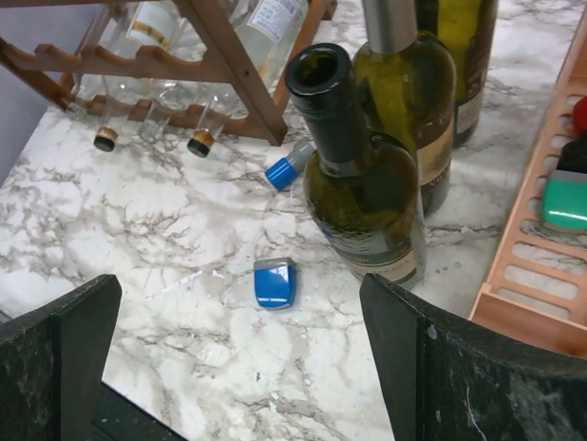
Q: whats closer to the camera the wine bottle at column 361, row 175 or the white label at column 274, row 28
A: Checking the wine bottle at column 361, row 175 against the white label at column 274, row 28, the one with less depth is the wine bottle.
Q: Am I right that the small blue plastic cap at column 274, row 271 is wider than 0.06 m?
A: No.
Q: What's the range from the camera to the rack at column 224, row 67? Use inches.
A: The z-distance from the camera to the rack at column 224, row 67 is 15.9 in.
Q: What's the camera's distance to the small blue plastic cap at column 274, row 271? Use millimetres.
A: From the viewpoint of this photo, the small blue plastic cap at column 274, row 271 is 445 mm away.
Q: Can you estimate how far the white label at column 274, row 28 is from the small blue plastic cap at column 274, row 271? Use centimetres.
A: A straight line from the small blue plastic cap at column 274, row 271 to the white label at column 274, row 28 would be 30.2 cm long.
